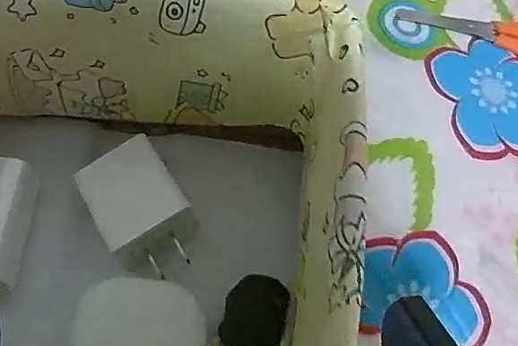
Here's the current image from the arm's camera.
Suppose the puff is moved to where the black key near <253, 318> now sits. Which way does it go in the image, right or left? right
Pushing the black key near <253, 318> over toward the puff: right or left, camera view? left
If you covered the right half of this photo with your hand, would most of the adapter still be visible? yes
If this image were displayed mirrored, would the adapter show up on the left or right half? right
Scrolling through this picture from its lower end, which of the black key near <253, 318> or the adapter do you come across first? the black key
